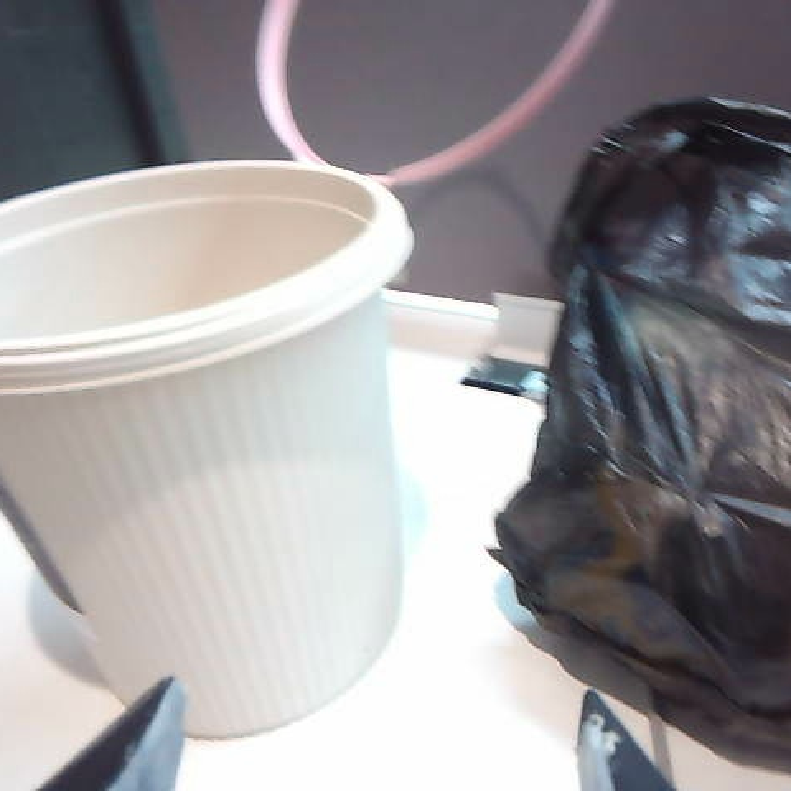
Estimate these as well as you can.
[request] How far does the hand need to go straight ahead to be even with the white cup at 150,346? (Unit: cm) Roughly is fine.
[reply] Approximately 17 cm.
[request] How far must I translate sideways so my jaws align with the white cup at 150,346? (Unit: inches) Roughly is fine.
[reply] My estimate is 4 in to the left.
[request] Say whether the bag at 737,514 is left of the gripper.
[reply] nope
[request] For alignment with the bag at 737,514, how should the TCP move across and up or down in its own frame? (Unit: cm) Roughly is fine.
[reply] It's 14 cm to the right and 14 cm down.
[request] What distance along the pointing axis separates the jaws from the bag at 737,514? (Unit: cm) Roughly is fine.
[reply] Close to 20 cm.
